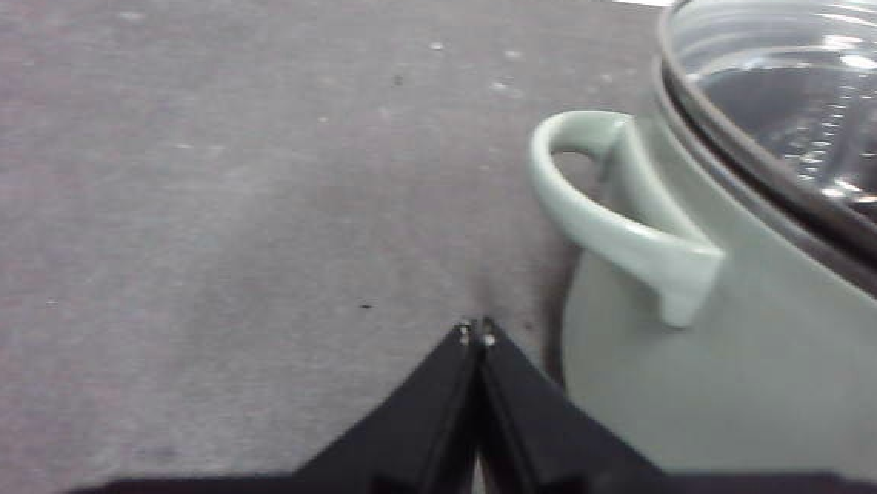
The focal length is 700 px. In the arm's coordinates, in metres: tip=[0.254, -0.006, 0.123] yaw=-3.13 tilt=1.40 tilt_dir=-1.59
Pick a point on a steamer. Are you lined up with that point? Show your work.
Steamer: at (773, 339)
Going straight down, the gripper lands: below the picture
Offset right in the picture ≈ 0.072 m
Offset up in the picture ≈ 0.024 m
Picture right, in the arm's axes = (cos(yaw), sin(yaw)) = (cos(-3.13), sin(-3.13)) = (-1.000, -0.012)
Picture up, in the arm's axes = (-sin(yaw), cos(yaw)) = (0.012, -1.000)
Move = offset right × picture right + offset up × picture up = 0.072 × (-1.000, -0.012) + 0.024 × (0.012, -1.000) = (-0.072, -0.025) m
New position = tip + move = (0.254, -0.006) + (-0.072, -0.025) = (0.182, -0.031) m
Length of the move = √((-0.072)² + (-0.025)²) = 0.076 m
Lined up (within 0.02 m)? 0.076 ≥ 0.02, so no
